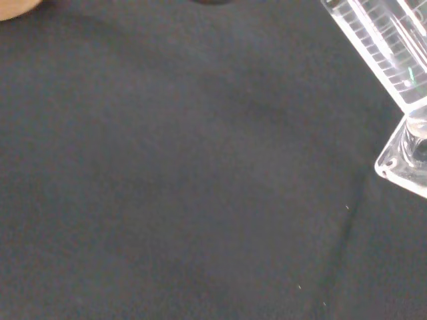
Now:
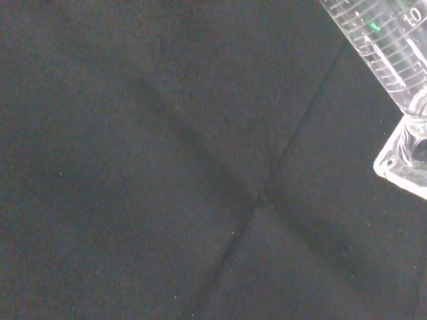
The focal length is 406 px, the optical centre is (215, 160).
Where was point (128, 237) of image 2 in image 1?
[231, 233]
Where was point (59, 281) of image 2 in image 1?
[173, 288]
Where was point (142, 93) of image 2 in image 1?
[210, 87]
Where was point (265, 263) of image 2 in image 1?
[393, 235]
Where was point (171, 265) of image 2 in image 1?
[284, 254]
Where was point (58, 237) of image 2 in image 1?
[162, 245]
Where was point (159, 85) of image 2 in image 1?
[225, 76]
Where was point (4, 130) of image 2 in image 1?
[90, 154]
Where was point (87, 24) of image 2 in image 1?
[142, 37]
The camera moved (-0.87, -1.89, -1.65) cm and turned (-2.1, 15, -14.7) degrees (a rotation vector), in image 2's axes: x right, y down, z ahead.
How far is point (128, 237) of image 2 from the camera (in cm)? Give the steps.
In image 1: (231, 233)
Lens distortion: small
Without the rotation = (231, 233) rotated by (2.1, -15, 14.7) degrees = (107, 208)
Parallax in y = 208 - 237 = -29 px
Pixels from centre = 208 - 160 = 48 px
Depth = (focal length * move down - pixels from centre * move ahead) / parallax = (406 * (-1.89) - 48 * (-1.65)) / (-29) = (-767.34 - (-79.2)) / (-29) = -688.14 / (-29) = 23.7 cm
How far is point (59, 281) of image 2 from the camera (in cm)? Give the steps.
In image 1: (173, 288)
Lens distortion: small
Without the rotation = (173, 288) rotated by (2.1, -15, 14.7) degrees = (30, 251)
Parallax in y = 251 - 281 = -30 px
Pixels from centre = 251 - 160 = 91 px
Depth = (focal length * move down - pixels from centre * move ahead) / parallax = (406 * (-1.89) - 91 * (-1.65)) / (-30) = (-767.34 - (-150.15)) / (-30) = -617.19 / (-30) = 20.6 cm
